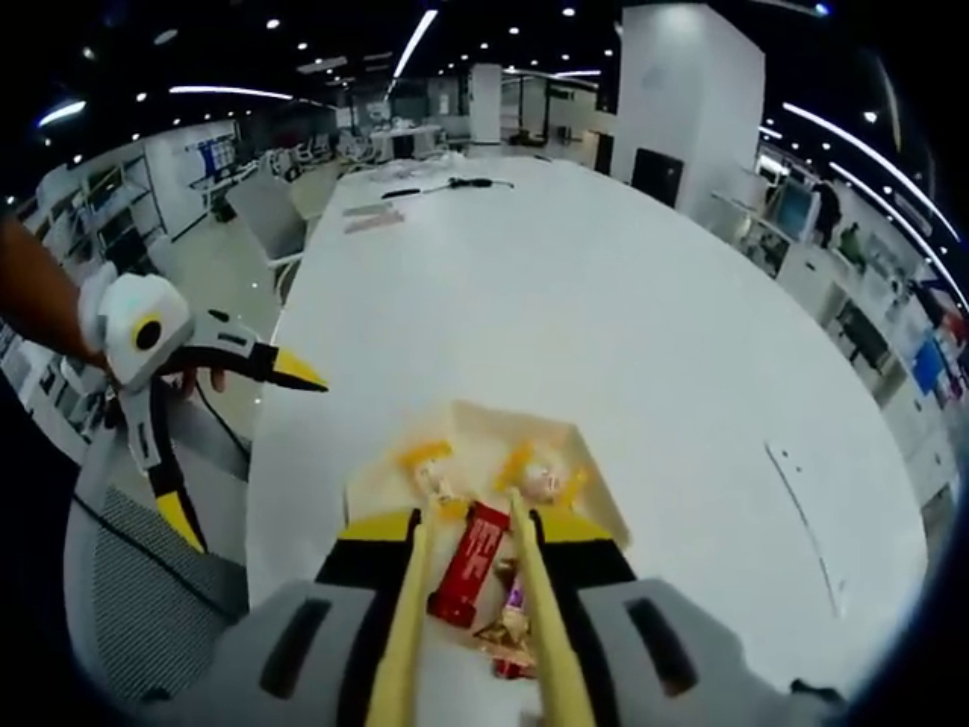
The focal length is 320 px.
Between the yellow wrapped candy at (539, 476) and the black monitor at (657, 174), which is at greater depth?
the black monitor

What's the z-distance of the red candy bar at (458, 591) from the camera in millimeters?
184 mm

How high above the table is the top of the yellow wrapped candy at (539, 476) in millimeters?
39 mm

